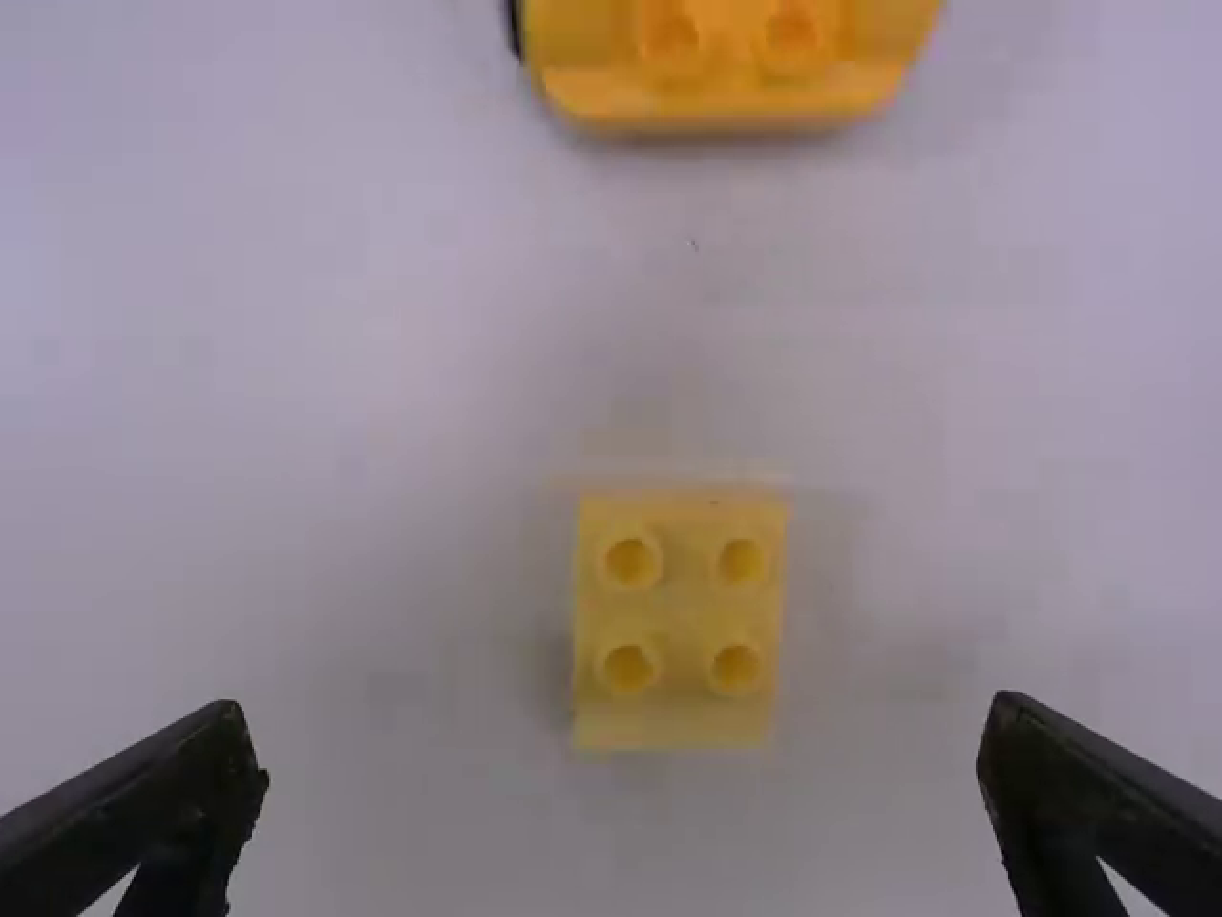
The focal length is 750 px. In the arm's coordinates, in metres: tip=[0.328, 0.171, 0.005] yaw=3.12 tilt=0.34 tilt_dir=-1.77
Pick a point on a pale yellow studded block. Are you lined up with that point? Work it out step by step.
Pale yellow studded block: at (676, 568)
Where the gripper would land: (610, 677)
Offset right in the image ≈ 0.010 m
Offset up in the image ≈ 0.017 m
Image right, in the arm's axes = (cos(yaw), sin(yaw)) = (cos(3.12), sin(3.12)) = (-1.000, 0.022)
Image up, in the arm's axes = (-sin(yaw), cos(yaw)) = (-0.022, -1.000)
Move = offset right · image right + offset up · image up = 0.010 · (-1.000, 0.022) + 0.017 · (-0.022, -1.000) = (-0.010, -0.017) m
New position = tip + move = (0.328, 0.171) + (-0.010, -0.017) = (0.318, 0.154) m
Distance to move = √((-0.010)² + (-0.017)²) = 0.01972 m
Lined up (within 0.02 m)? 0.01972 < 0.02, so yes
